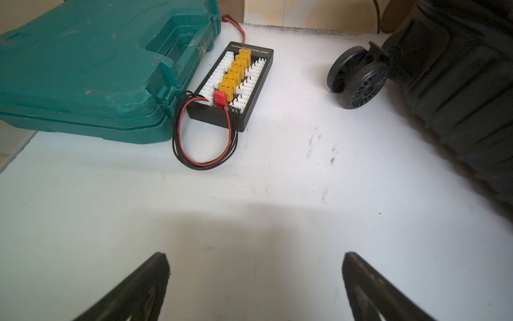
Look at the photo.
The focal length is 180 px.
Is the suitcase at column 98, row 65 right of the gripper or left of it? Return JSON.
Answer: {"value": "left"}
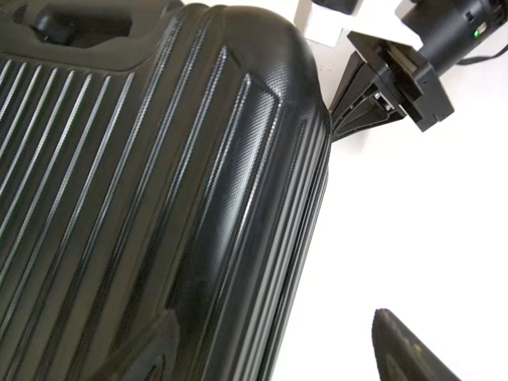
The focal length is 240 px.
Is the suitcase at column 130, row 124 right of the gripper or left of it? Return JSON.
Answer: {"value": "left"}
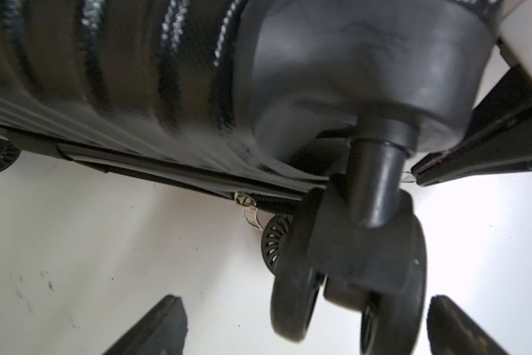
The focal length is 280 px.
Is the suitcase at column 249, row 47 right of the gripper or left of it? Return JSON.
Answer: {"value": "left"}
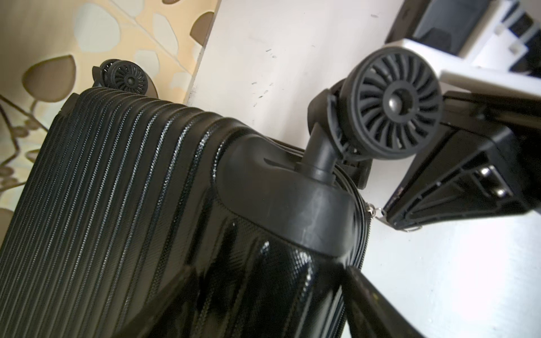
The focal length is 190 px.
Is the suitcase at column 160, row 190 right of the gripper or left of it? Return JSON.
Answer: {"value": "left"}
